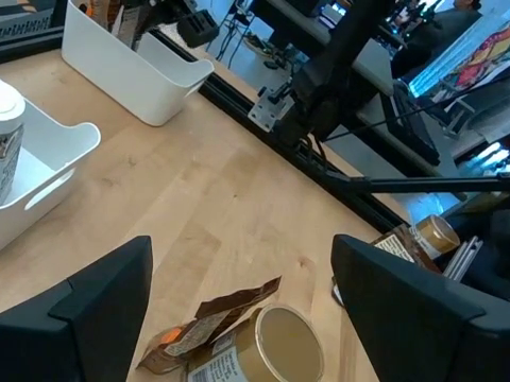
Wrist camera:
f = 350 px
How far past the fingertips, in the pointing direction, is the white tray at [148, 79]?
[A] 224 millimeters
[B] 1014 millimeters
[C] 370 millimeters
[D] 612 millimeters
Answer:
[C] 370 millimeters
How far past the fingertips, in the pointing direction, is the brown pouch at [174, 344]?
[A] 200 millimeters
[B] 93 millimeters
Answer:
[B] 93 millimeters
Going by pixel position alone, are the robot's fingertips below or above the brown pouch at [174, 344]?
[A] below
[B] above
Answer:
[B] above
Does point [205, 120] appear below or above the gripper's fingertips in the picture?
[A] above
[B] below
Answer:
[A] above
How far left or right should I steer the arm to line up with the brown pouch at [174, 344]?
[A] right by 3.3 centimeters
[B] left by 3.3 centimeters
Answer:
[B] left by 3.3 centimeters
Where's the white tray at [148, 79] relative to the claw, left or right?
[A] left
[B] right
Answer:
[A] left
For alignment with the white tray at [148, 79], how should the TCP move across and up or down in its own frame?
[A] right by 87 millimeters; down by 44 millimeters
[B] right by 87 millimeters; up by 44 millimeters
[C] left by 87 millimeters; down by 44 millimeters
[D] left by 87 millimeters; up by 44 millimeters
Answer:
[D] left by 87 millimeters; up by 44 millimeters
